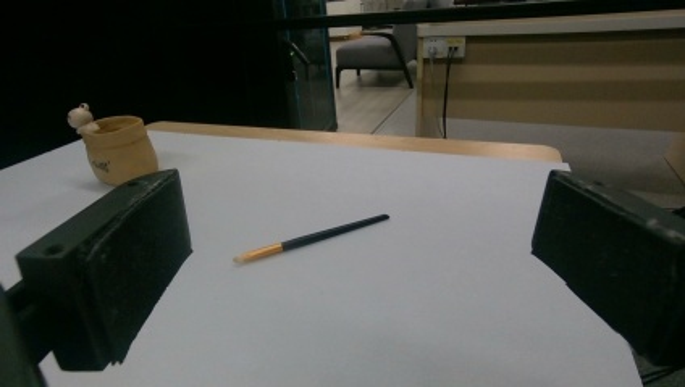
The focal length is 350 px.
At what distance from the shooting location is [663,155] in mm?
1787

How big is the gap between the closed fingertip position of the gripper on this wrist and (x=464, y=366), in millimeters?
144

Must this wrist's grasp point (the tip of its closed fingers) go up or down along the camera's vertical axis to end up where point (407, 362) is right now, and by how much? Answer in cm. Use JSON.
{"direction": "down", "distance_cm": 9.4}

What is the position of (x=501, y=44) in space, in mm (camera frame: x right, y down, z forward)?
(636, -593, 1389)

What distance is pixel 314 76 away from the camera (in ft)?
6.479

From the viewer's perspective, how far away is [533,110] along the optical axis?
1448mm

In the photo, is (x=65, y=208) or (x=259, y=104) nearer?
(x=65, y=208)

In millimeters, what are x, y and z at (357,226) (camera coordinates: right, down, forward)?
(15, 32, 331)

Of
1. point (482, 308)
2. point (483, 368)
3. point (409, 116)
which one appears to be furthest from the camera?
point (409, 116)

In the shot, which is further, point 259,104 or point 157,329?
point 259,104

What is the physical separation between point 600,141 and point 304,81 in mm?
1716

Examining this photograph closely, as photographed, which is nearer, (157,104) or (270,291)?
(270,291)

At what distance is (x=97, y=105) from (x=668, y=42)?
78.26 inches

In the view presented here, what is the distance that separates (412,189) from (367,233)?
0.294 feet

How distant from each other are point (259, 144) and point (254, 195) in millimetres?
171

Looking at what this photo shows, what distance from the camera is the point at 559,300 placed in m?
0.233

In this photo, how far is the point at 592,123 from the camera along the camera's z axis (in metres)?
1.375

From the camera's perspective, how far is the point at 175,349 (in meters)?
0.234

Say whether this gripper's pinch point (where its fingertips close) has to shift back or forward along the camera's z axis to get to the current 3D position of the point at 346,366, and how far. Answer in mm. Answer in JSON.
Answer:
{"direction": "forward", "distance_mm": 98}

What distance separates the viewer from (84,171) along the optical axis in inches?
20.65

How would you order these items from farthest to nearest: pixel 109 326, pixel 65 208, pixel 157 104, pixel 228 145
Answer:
pixel 157 104 > pixel 228 145 > pixel 65 208 > pixel 109 326

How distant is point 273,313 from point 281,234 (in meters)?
0.096

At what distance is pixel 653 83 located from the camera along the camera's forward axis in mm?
1237

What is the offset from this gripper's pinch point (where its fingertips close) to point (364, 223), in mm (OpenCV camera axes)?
(13, 22, 221)

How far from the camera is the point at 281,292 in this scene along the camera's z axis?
269 mm

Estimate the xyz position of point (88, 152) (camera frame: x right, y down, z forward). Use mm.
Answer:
(-326, -52, 448)

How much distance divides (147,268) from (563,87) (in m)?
1.634
